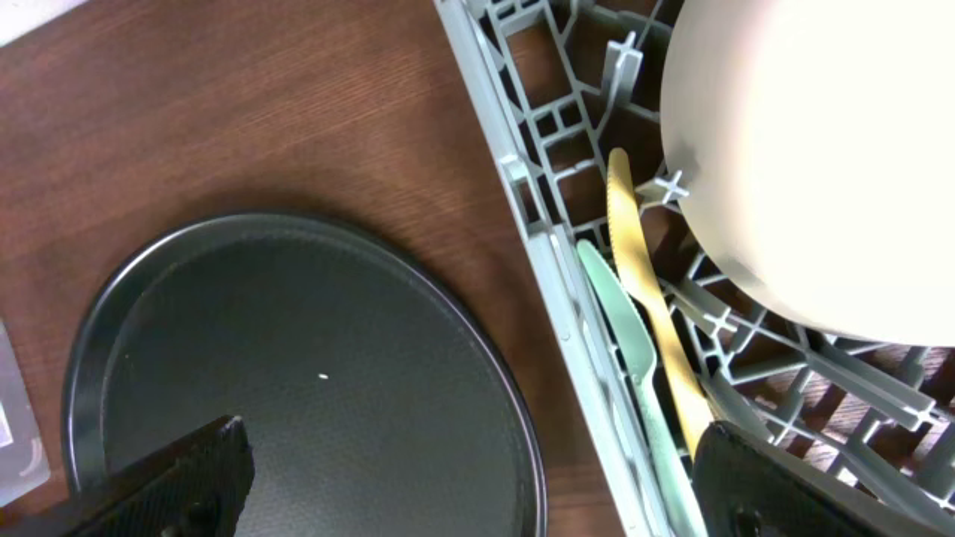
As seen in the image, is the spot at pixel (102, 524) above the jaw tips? No.
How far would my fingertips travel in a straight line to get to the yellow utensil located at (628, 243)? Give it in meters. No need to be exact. 0.18 metres away.
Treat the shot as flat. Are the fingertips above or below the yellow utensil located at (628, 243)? In the shot, the fingertips are below the yellow utensil located at (628, 243).
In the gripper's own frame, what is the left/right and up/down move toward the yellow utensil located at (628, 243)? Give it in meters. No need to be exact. The gripper should go 0.08 metres right and 0.02 metres down.
